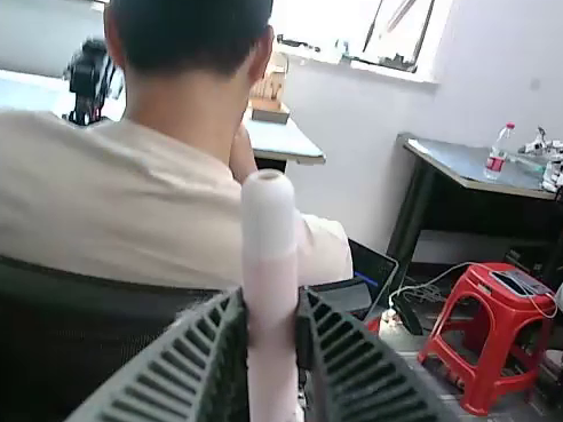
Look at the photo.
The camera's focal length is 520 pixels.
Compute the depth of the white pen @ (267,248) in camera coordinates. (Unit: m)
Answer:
0.12 m.
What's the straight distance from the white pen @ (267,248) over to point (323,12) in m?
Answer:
2.18 m.
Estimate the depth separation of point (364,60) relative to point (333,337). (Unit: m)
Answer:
2.10 m.
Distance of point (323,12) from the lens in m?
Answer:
2.12 m.
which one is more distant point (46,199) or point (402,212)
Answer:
Point (402,212).
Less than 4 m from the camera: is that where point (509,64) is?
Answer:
Yes.
